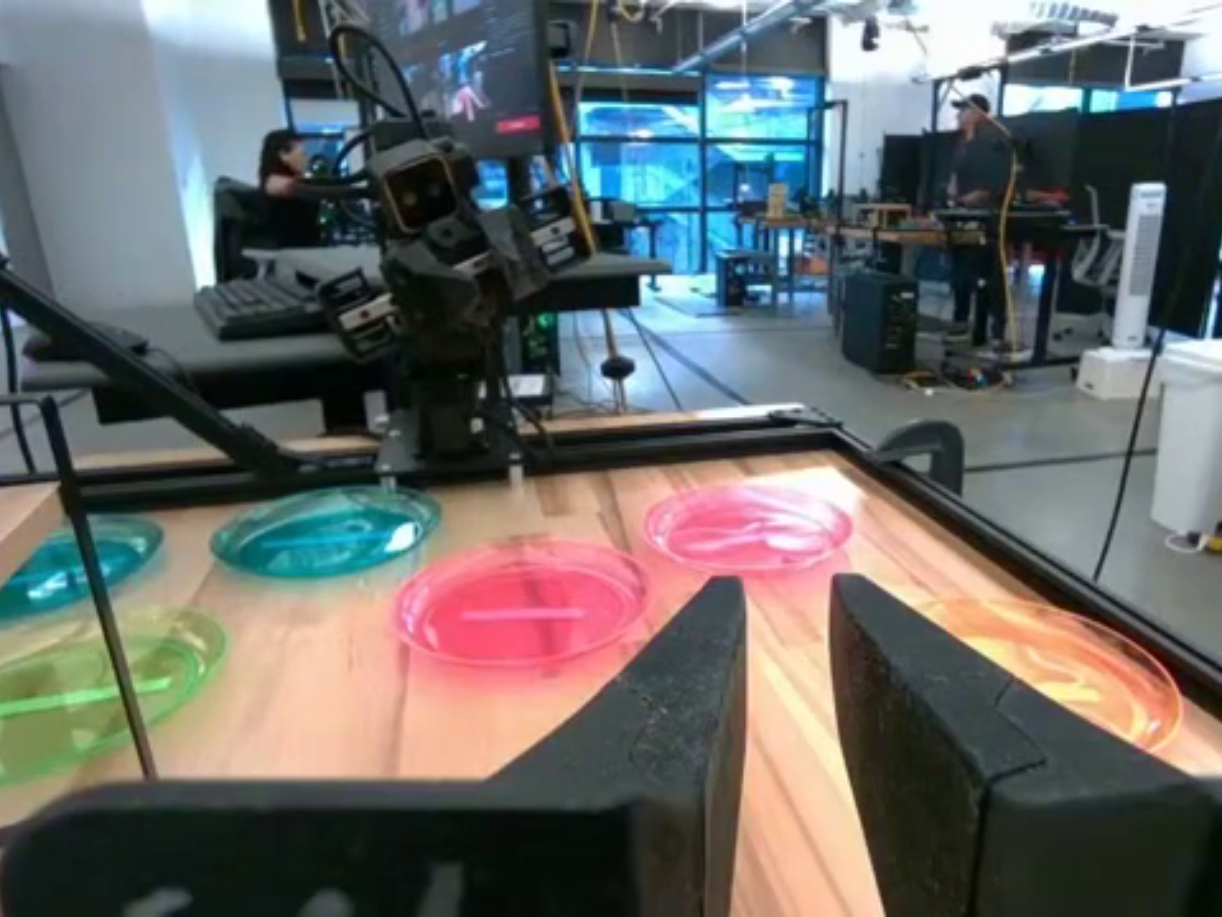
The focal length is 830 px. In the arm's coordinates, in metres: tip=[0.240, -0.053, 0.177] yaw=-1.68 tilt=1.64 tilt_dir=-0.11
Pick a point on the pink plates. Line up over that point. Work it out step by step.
Pink plates: pixel (520, 604)
Spot straight below the gripper: below the picture
Gap right in the picture: about -0.130 m
Gap up in the picture: about 0.375 m
Picture right, in the arm's axes = (cos(yaw), sin(yaw)) = (cos(-1.68), sin(-1.68)) = (-0.109, -0.994)
Picture up, in the arm's axes = (-sin(yaw), cos(yaw)) = (0.994, -0.109)
Move = gap right * picture right + gap up * picture up = -0.130 * (-0.109, -0.994) + 0.375 * (0.994, -0.109) = (0.387, 0.088) m
Target = tip + move = (0.240, -0.053) + (0.387, 0.088) = (0.627, 0.035) m
Length of the move = sqrt(0.387^2 + 0.088^2) = 0.397 m
Lined up to begin with (within 0.02 m)? 0.397 >= 0.02, so no
